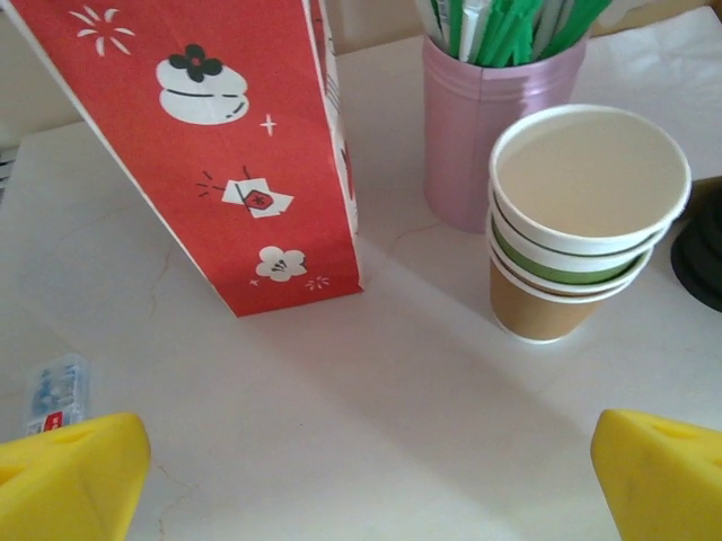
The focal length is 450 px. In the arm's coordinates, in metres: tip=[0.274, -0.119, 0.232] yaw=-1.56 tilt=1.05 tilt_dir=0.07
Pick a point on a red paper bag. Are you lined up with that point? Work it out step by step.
Red paper bag: pixel (209, 96)
Where the gripper would land, going straight down: (406, 525)
Error right in the picture ≈ -0.073 m
Error up in the picture ≈ 0.156 m
Picture right, in the arm's axes = (cos(yaw), sin(yaw)) = (cos(-1.56), sin(-1.56)) = (0.011, -1.000)
Picture up, in the arm's axes = (-sin(yaw), cos(yaw)) = (1.000, 0.011)
Move = error right × picture right + error up × picture up = -0.073 × (0.011, -1.000) + 0.156 × (1.000, 0.011) = (0.155, 0.075) m
New position = tip + move = (0.274, -0.119) + (0.155, 0.075) = (0.429, -0.044) m
Distance to move = √(0.155² + 0.075²) = 0.172 m
Lined up (within 0.02 m)? 0.172 ≥ 0.02, so no
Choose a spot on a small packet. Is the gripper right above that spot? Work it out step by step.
Small packet: pixel (59, 382)
Where the gripper would land, going straight down: (406, 525)
Error right in the picture ≈ -0.261 m
Error up in the picture ≈ 0.097 m
Picture right, in the arm's axes = (cos(yaw), sin(yaw)) = (cos(-1.56), sin(-1.56)) = (0.011, -1.000)
Picture up, in the arm's axes = (-sin(yaw), cos(yaw)) = (1.000, 0.011)
Move = error right × picture right + error up × picture up = -0.261 × (0.011, -1.000) + 0.097 × (1.000, 0.011) = (0.094, 0.262) m
New position = tip + move = (0.274, -0.119) + (0.094, 0.262) = (0.368, 0.143) m
Distance to move = √(0.094² + 0.262²) = 0.278 m
Lined up (within 0.02 m)? 0.278 ≥ 0.02, so no
